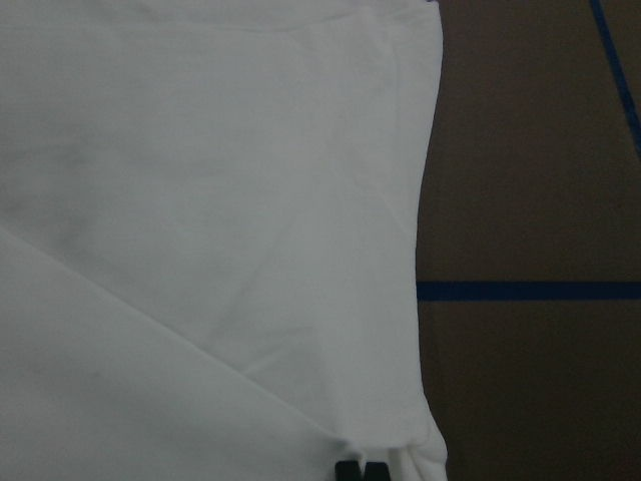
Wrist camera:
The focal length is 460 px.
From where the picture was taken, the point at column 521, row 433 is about eight inches away.
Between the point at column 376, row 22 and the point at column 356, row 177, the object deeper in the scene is the point at column 376, row 22.
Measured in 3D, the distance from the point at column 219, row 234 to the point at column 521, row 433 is six inches.
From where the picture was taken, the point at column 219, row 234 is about eight inches away.
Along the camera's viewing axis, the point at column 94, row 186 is eight inches out.
